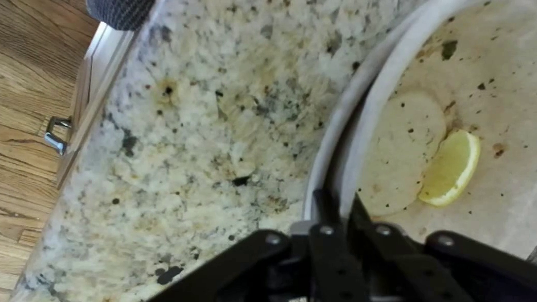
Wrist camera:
Find the depth of the lemon wedge.
10.1 in
Length of the lemon wedge?
2.1 in
